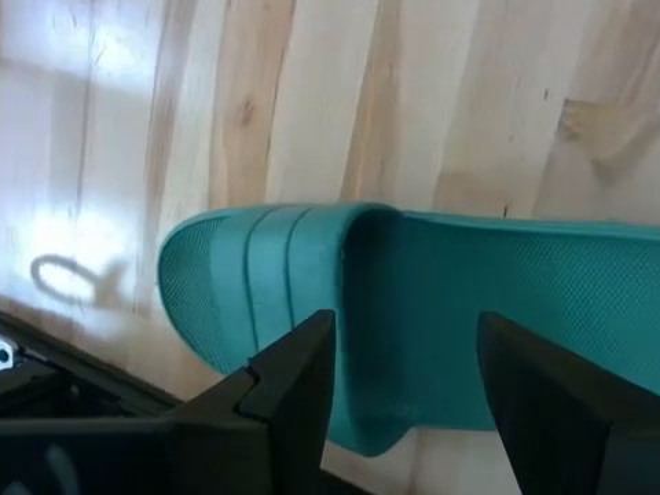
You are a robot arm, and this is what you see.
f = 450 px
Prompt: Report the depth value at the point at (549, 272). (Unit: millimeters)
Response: Approximately 165 millimeters.

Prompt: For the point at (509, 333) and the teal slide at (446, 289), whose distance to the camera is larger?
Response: The teal slide at (446, 289).

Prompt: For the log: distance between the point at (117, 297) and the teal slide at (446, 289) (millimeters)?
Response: Approximately 231 millimeters.

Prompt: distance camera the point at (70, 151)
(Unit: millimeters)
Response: Approximately 309 millimeters.

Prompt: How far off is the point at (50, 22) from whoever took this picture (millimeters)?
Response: Approximately 301 millimeters.

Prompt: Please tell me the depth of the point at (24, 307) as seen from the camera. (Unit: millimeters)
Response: Approximately 356 millimeters.

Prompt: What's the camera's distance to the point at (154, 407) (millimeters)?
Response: Approximately 287 millimeters.

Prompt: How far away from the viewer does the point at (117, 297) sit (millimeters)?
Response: Approximately 309 millimeters.

